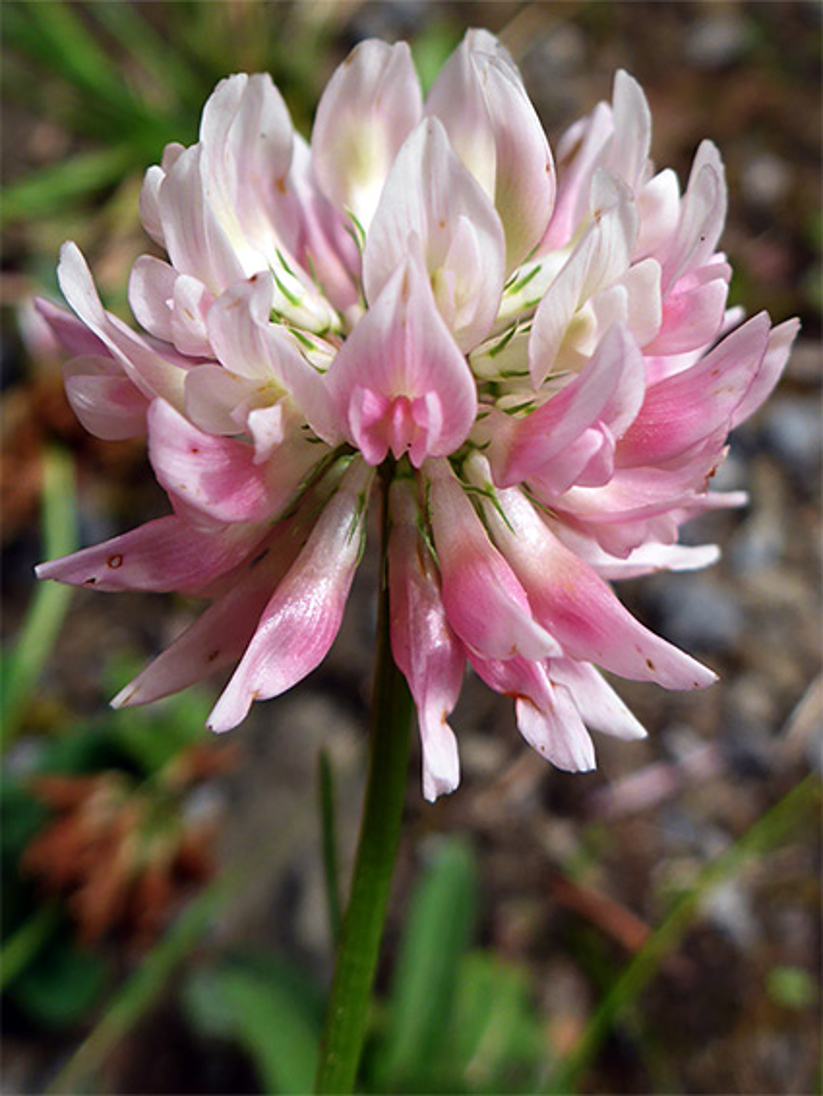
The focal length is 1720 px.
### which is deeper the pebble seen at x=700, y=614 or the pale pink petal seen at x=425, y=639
the pebble

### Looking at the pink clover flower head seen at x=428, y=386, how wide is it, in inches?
about 0.9 inches

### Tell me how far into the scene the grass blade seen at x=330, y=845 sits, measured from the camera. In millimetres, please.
about 62 millimetres

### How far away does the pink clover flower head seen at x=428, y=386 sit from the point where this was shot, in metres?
about 0.050 metres

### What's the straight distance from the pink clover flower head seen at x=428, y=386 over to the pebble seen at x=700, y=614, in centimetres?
about 6.2 centimetres

